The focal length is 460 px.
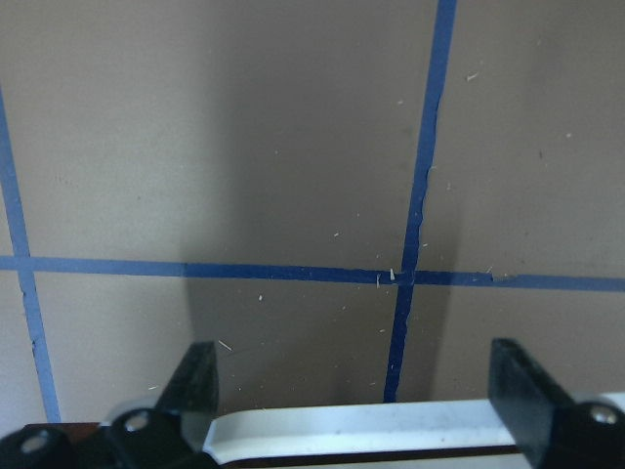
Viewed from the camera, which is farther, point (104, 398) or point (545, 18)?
point (104, 398)

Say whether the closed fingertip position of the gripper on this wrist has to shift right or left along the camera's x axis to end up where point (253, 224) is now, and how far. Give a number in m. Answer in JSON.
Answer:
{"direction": "left", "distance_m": 0.052}

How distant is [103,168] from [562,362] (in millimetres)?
324

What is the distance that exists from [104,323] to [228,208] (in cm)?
11.7

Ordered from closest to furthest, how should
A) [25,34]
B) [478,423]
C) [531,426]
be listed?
[531,426] < [478,423] < [25,34]

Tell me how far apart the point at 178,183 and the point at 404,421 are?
7.01 inches

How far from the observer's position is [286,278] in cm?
29.0

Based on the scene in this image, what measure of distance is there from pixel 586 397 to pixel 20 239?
382 millimetres

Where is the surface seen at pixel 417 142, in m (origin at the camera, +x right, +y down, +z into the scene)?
(0.055, -0.052, 0.260)

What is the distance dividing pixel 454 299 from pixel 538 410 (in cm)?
19.0

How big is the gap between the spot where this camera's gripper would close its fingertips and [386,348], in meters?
0.159

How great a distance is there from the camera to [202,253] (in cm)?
28.3

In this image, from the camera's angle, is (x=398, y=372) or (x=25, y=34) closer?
(x=25, y=34)

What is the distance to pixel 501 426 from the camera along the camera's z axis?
0.194m

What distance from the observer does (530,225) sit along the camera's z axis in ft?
0.916

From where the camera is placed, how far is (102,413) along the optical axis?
0.326 m

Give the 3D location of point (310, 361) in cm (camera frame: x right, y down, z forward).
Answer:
(-0.7, 8.7, 31.2)

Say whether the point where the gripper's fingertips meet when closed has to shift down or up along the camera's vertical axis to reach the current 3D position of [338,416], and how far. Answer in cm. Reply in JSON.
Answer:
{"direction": "down", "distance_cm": 5.0}

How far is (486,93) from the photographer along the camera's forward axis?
25.1 centimetres

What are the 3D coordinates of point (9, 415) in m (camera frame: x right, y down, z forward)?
(-0.223, 0.131, 0.326)

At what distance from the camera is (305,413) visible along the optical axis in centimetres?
22.2

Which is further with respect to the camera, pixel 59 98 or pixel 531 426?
pixel 59 98

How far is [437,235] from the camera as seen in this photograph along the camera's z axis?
28.1cm

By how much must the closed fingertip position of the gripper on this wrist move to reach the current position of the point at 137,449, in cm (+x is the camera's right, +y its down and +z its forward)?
(-4.7, 0.3, -7.1)

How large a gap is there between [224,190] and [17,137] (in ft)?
0.387

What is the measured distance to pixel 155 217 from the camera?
10.78 inches

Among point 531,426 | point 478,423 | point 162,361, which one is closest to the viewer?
point 531,426
